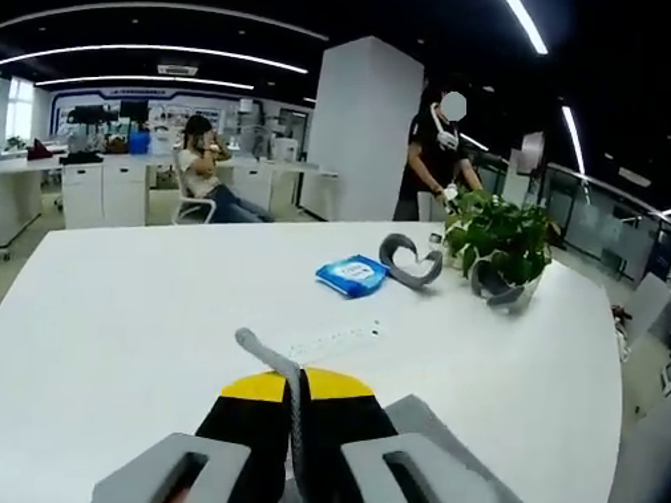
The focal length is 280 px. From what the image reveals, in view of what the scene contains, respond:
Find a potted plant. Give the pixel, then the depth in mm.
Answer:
(497, 243), 712 mm

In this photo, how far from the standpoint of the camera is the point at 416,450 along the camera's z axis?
0.183 feet

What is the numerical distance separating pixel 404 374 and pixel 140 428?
0.372 metres

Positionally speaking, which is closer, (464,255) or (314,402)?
(314,402)

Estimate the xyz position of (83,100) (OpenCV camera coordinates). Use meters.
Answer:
(-4.831, -2.950, 3.170)

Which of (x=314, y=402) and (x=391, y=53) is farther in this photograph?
(x=391, y=53)

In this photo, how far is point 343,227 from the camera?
3.555 feet

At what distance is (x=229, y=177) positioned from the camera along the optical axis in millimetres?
2368

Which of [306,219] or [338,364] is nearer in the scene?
[338,364]

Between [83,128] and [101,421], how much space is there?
5.752 m

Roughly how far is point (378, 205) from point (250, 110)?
12.413 ft

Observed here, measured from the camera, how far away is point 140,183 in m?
1.910

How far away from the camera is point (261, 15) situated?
103.30 inches

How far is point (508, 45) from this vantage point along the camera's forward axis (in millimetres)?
2097

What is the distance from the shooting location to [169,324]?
0.384 meters

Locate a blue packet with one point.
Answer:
(352, 274)

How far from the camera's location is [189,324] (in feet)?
1.311

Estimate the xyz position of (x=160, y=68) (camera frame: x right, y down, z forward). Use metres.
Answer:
(-3.411, -3.678, 3.917)

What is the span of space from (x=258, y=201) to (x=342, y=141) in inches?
54.65
